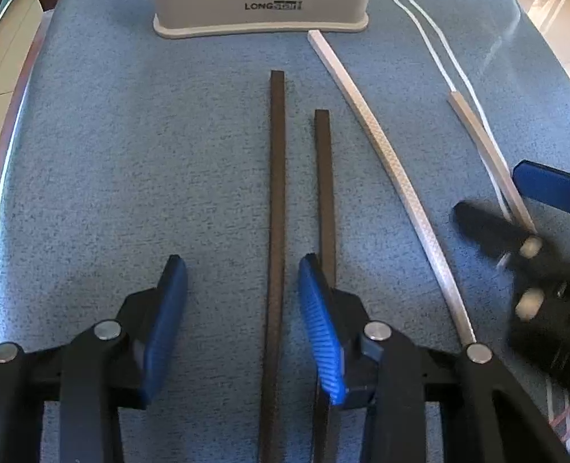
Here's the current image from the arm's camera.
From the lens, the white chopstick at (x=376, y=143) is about 6.0in away.
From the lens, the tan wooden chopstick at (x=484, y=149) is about 6.3in away.
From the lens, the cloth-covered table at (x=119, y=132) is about 5.5in away.
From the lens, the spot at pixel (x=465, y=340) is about 4.9in away.
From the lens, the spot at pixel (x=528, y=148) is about 6.5in away.
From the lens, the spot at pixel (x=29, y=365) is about 2.6in away.
